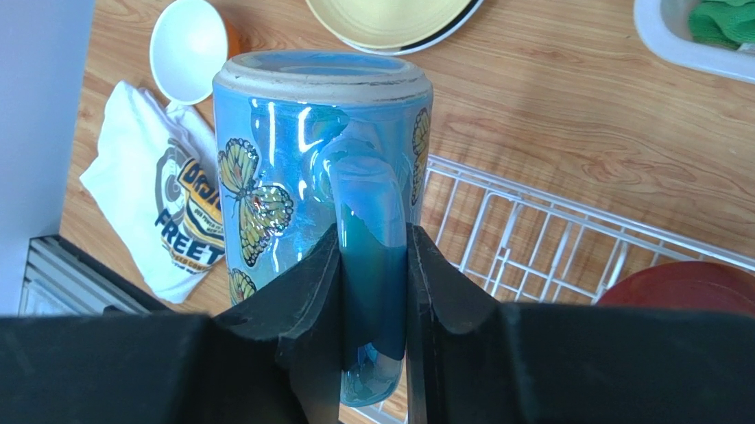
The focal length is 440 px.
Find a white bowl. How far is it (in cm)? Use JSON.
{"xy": [189, 35], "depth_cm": 52.3}
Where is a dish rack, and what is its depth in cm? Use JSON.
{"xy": [546, 249], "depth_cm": 39.7}
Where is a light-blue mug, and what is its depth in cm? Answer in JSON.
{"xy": [323, 112], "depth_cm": 13.6}
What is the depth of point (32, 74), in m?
0.65
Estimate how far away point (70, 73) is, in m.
0.69
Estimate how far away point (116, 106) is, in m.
0.58
